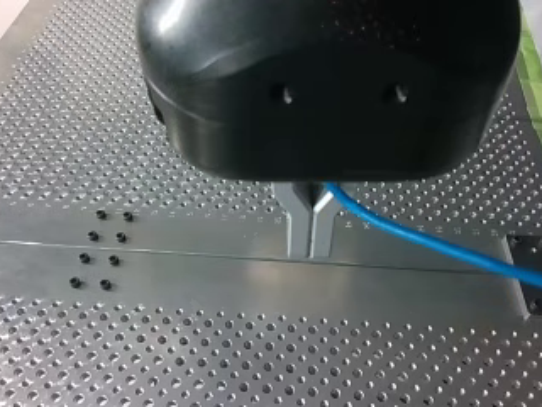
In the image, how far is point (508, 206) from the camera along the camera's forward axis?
597mm

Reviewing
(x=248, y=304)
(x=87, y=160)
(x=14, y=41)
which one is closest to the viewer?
(x=248, y=304)

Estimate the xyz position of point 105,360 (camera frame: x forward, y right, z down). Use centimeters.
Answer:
(46.1, -14.9, 14.1)

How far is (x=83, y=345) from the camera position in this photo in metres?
0.474

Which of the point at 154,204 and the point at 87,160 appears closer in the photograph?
the point at 154,204

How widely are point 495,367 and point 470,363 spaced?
23 mm

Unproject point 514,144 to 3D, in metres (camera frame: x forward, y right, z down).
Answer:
(0.670, 0.314, -0.075)

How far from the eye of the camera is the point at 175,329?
48.4 cm

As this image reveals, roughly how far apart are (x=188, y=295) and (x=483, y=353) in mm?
284

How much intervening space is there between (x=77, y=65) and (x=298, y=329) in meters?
0.534

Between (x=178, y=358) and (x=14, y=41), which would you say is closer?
(x=178, y=358)

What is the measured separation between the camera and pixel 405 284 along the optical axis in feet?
1.714

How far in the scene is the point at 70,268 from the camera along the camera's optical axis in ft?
1.730

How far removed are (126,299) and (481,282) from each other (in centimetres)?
35.9

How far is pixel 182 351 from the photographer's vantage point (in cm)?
46.8

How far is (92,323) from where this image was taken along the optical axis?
48.8 centimetres

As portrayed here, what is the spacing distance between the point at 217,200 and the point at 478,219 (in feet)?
0.975

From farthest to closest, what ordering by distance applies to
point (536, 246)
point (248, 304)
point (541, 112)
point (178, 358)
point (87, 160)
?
1. point (541, 112)
2. point (87, 160)
3. point (536, 246)
4. point (248, 304)
5. point (178, 358)

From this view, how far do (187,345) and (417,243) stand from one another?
0.265 m

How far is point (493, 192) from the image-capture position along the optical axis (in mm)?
611

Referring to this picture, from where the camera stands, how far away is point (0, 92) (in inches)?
28.50

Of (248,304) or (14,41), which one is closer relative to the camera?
(248,304)

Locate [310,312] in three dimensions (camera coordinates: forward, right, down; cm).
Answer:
(49.8, 3.9, 10.6)
